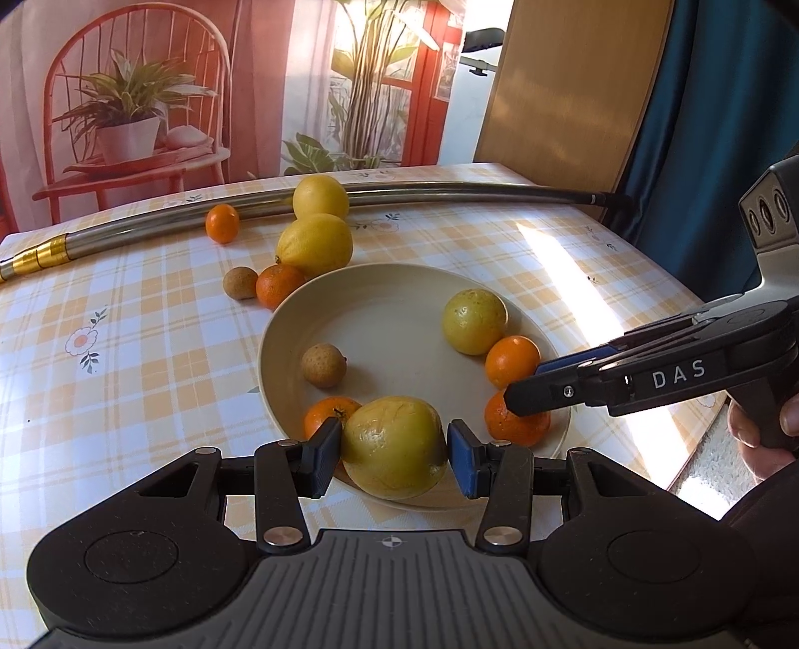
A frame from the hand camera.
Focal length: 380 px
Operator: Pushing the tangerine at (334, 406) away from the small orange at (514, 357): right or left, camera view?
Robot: Left.
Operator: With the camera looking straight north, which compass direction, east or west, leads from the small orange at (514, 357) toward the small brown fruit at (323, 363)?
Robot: West.
